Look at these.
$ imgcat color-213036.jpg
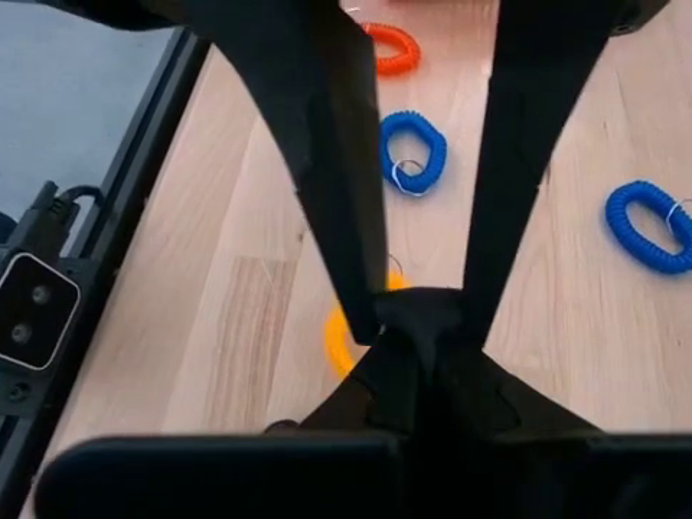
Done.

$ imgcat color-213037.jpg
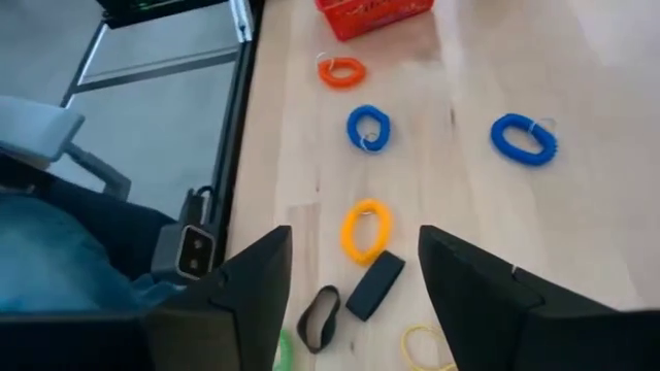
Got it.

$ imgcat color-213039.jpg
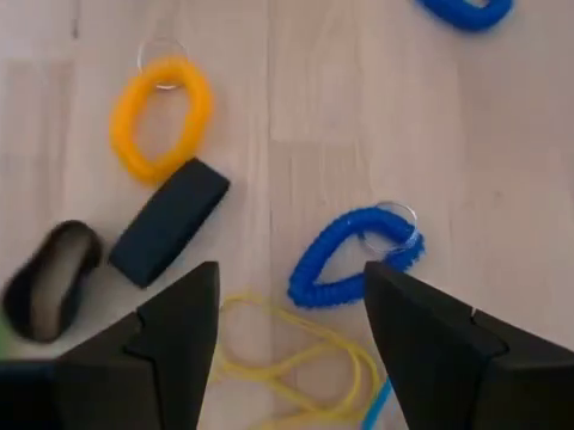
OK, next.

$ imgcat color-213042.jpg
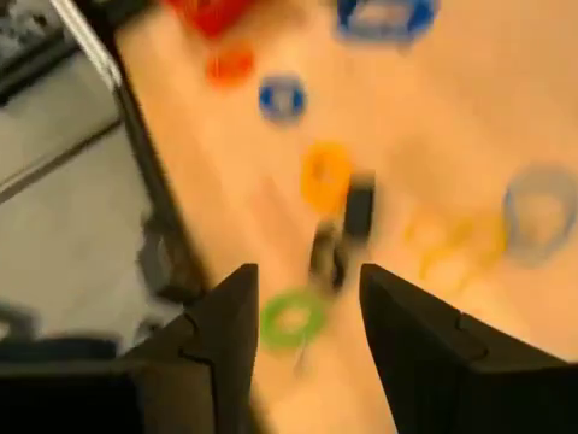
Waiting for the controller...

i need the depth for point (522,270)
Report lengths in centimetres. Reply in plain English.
From the viewpoint of this photo, point (522,270) is 28.8cm away.
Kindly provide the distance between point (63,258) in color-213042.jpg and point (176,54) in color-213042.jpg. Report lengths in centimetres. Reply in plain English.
Measured point to point, point (63,258) in color-213042.jpg and point (176,54) in color-213042.jpg are 130.5cm apart.
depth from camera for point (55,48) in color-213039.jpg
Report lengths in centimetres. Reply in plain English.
The depth of point (55,48) in color-213039.jpg is 18.3cm.
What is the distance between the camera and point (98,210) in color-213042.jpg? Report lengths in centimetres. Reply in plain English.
The range from the camera to point (98,210) in color-213042.jpg is 156.2cm.
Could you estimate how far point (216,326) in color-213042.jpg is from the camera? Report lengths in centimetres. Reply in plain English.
From where the picture was taken, point (216,326) in color-213042.jpg is about 6.9cm away.
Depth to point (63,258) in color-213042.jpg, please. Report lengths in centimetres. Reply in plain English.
The camera sees point (63,258) in color-213042.jpg at a depth of 151.1cm.
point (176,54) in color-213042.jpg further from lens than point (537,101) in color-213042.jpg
yes
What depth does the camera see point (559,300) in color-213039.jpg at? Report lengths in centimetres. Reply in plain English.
From where the picture was taken, point (559,300) in color-213039.jpg is about 17.9cm away.
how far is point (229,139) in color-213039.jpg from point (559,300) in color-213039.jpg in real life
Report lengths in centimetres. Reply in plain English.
The actual distance between point (559,300) in color-213039.jpg and point (229,139) in color-213039.jpg is close to 16.4cm.
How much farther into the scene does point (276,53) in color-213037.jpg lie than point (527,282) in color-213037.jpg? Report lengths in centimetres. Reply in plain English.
Relative to the camera, point (276,53) in color-213037.jpg is deeper than point (527,282) in color-213037.jpg by 38.1cm.
